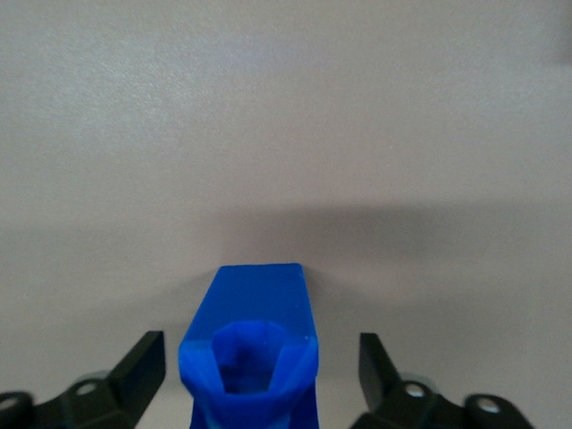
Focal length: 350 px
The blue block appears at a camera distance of 12 cm.
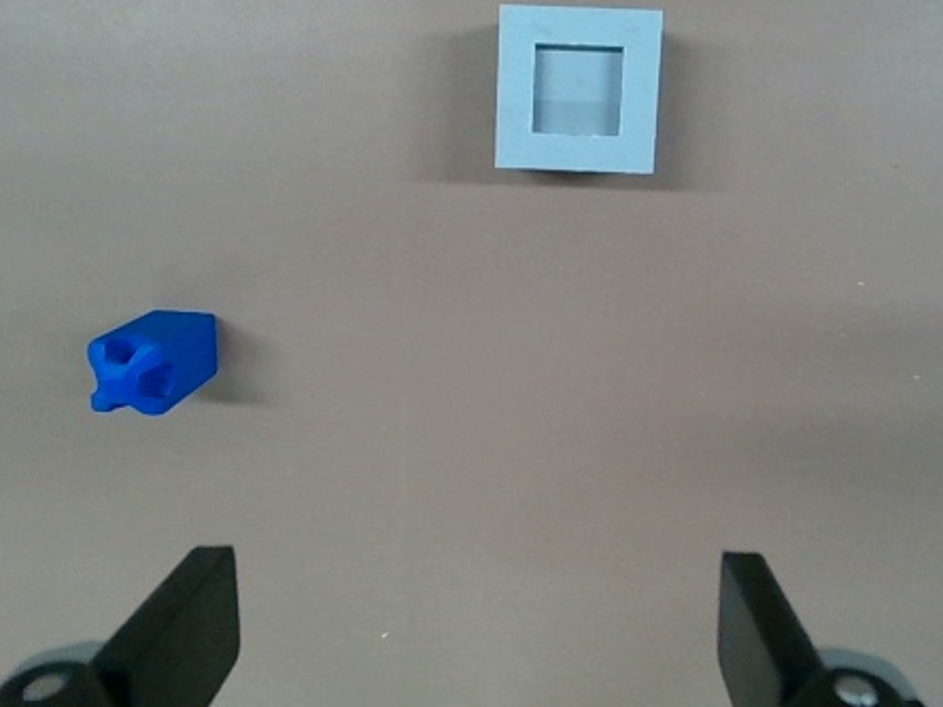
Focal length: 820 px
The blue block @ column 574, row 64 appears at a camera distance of 47 cm.
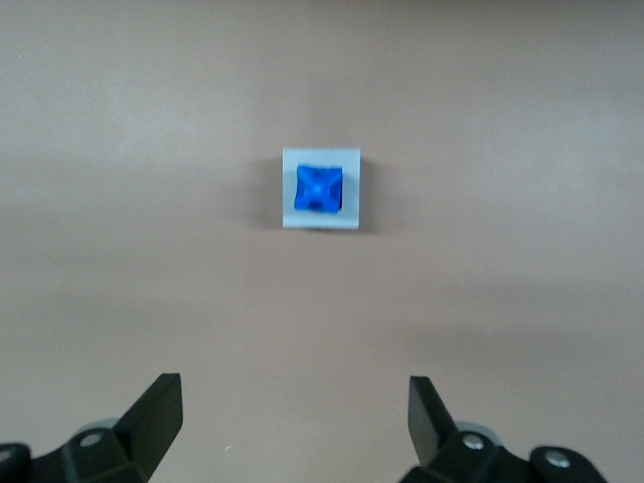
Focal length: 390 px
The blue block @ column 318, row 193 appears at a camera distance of 45 cm.
